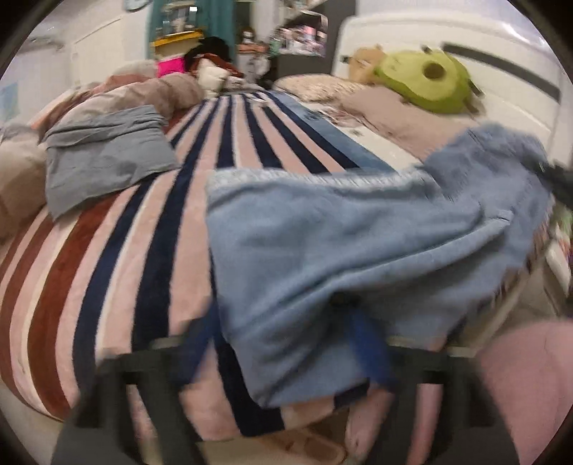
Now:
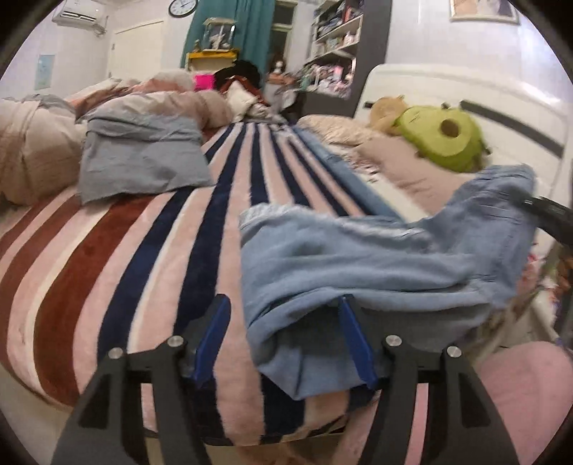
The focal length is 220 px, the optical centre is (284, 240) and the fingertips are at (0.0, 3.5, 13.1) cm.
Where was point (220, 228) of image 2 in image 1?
[179, 214]
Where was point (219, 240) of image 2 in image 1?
[177, 228]
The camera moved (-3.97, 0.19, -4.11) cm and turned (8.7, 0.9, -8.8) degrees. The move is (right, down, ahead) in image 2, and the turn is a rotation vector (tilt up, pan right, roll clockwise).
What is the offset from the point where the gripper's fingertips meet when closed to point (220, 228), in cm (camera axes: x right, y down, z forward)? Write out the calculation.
Match in image 1: (179, 214)
Lens distortion: too large to triangulate
Depth by eye ~ 28.4 cm
Right of the camera ~ -8.5 cm
Down from the camera ~ -1.6 cm
Offset = (right, down, depth) - fingertips = (-8.5, -1.6, 28.4) - (0.0, 3.5, 13.1) = (-8.5, -5.1, 15.3) cm
Between the fingers? no
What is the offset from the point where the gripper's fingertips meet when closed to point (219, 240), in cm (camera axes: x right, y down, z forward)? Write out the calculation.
Match in image 1: (177, 228)
Lens distortion: too large to triangulate
Depth by eye ~ 26.3 cm
Right of the camera ~ -8.0 cm
Down from the camera ~ 0.0 cm
Offset = (right, down, depth) - fingertips = (-8.0, 0.0, 26.3) - (0.0, 3.5, 13.1) = (-8.0, -3.5, 13.2) cm
Between the fingers? no
